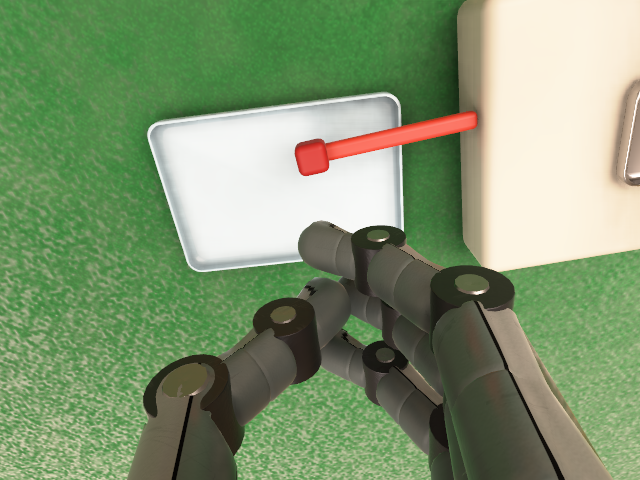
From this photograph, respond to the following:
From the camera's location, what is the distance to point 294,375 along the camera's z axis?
9.6cm

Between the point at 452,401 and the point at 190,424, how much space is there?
4.7cm

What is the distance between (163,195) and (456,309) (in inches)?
9.95

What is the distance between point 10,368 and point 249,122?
1.041 feet

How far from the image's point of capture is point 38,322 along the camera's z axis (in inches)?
12.85

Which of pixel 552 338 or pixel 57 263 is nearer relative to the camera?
pixel 57 263

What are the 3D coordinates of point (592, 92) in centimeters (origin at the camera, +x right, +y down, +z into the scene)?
(14.0, -7.6, 20.0)

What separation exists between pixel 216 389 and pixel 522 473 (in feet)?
0.190

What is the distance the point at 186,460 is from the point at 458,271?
0.196 ft

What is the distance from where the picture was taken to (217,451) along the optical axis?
0.070 m

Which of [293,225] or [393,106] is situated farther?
[293,225]

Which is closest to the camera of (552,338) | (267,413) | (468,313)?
(468,313)

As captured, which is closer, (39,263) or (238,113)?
(238,113)

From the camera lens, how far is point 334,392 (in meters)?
0.367

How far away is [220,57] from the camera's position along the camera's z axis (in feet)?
0.776

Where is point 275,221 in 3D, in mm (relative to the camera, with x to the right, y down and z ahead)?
(-32, -13, 283)

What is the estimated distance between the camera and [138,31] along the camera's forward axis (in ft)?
0.754

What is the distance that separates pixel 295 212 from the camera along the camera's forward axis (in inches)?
11.02

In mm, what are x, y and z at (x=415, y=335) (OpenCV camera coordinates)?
(23, 23, 93)

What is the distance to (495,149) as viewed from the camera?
0.702 feet

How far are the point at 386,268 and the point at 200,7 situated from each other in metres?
0.215

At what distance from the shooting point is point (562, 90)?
200 mm

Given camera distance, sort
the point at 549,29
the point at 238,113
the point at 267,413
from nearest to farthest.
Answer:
the point at 549,29, the point at 238,113, the point at 267,413
